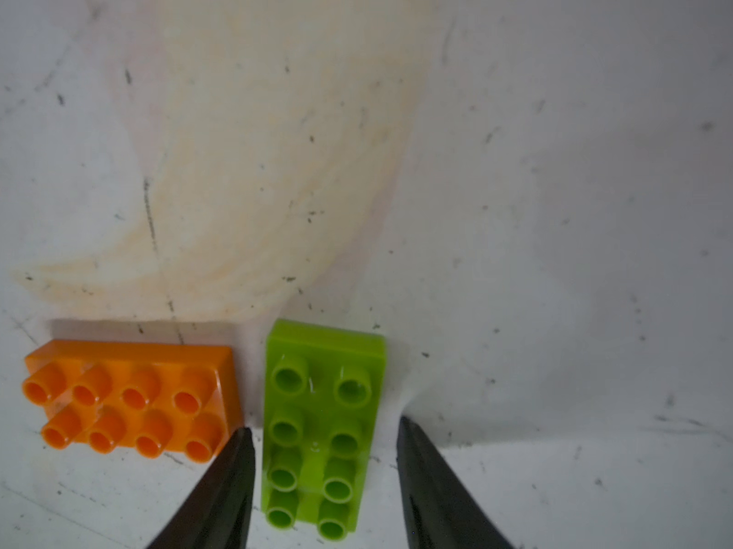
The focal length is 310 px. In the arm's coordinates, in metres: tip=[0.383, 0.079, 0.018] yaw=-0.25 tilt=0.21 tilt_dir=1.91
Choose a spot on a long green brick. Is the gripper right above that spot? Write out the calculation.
Long green brick: at (324, 376)
Spot straight below the gripper: (324, 444)
Error right in the image: about 0.001 m
Error up in the image: about 0.027 m
Image right, in the arm's axes = (cos(yaw), sin(yaw)) = (cos(-0.25), sin(-0.25)) = (0.969, -0.247)
Image up, in the arm's axes = (-sin(yaw), cos(yaw)) = (0.247, 0.969)
Move = error right * image right + error up * image up = 0.001 * (0.969, -0.247) + 0.027 * (0.247, 0.969) = (0.008, 0.026) m
New position = tip + move = (0.383, 0.079) + (0.008, 0.026) = (0.391, 0.105) m
Length of the move = sqrt(0.008^2 + 0.026^2) = 0.027 m
Lined up (within 0.02 m)? 0.027 >= 0.02, so no
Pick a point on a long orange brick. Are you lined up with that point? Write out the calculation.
Long orange brick: at (134, 399)
Spot straight below the gripper: (324, 444)
Error right in the image: about -0.054 m
Error up in the image: about 0.016 m
Image right, in the arm's axes = (cos(yaw), sin(yaw)) = (cos(-0.25), sin(-0.25)) = (0.969, -0.247)
Image up, in the arm's axes = (-sin(yaw), cos(yaw)) = (0.247, 0.969)
Move = error right * image right + error up * image up = -0.054 * (0.969, -0.247) + 0.016 * (0.247, 0.969) = (-0.048, 0.029) m
New position = tip + move = (0.383, 0.079) + (-0.048, 0.029) = (0.335, 0.108) m
Length of the move = sqrt((-0.048)^2 + 0.029^2) = 0.056 m
Lined up (within 0.02 m)? 0.056 >= 0.02, so no
